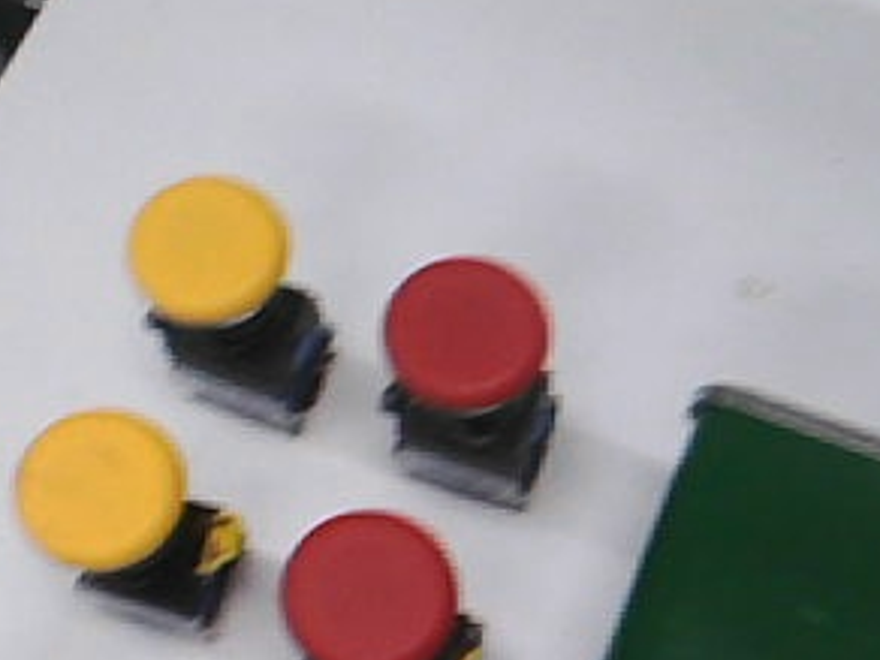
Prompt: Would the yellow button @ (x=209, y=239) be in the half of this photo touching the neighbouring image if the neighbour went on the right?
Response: no

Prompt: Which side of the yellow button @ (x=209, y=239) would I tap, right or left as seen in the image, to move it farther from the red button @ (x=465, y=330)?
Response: right

